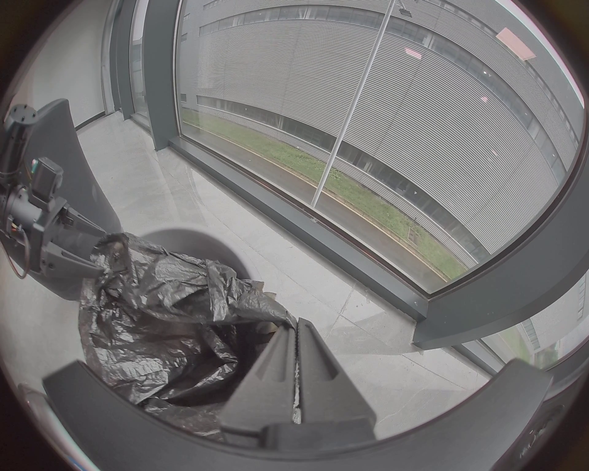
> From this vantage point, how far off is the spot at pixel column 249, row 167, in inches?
22.9 in.
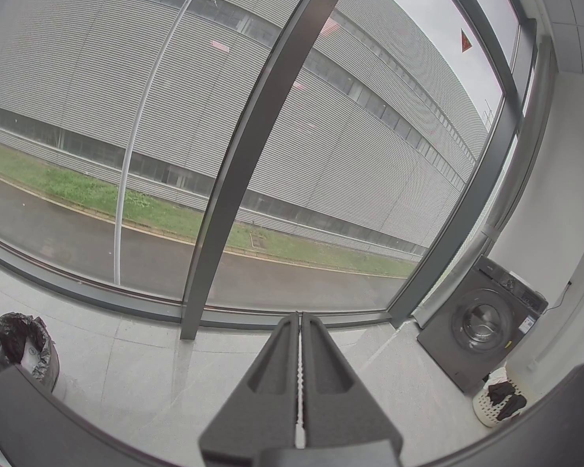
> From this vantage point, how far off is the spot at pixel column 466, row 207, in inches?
49.2 in.
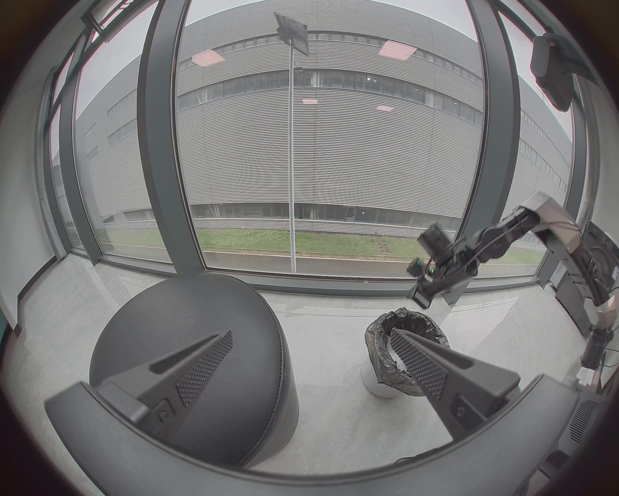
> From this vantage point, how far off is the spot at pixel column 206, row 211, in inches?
29.4 in.
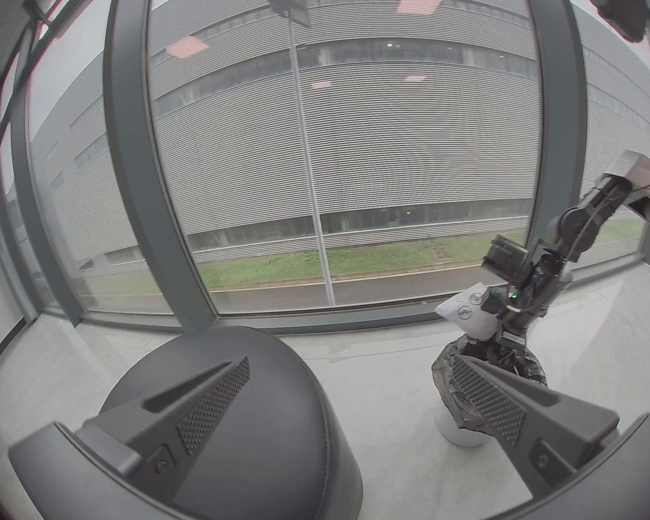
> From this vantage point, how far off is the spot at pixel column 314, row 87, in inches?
21.2 in.
